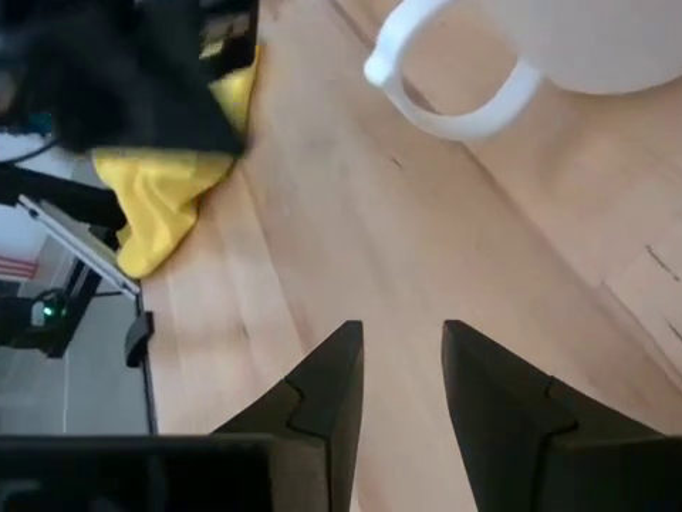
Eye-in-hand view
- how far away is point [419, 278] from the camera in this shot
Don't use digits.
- two hundred seven millimetres
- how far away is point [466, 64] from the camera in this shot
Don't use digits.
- two hundred ten millimetres
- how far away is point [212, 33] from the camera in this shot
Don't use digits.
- two hundred fifty millimetres
